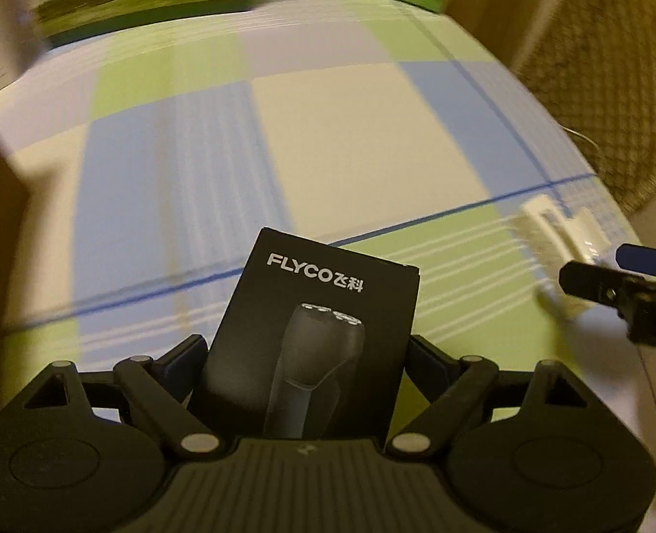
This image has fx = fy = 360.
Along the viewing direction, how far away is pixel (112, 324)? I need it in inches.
Roughly 6.9 inches.
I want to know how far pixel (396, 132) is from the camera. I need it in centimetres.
Roughly 26.2 centimetres.
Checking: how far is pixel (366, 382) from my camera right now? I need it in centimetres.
Roughly 12.2 centimetres.
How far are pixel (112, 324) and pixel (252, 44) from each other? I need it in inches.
Roughly 11.2 inches.
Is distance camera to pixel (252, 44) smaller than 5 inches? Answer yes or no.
No.
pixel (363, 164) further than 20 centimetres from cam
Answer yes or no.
Yes.
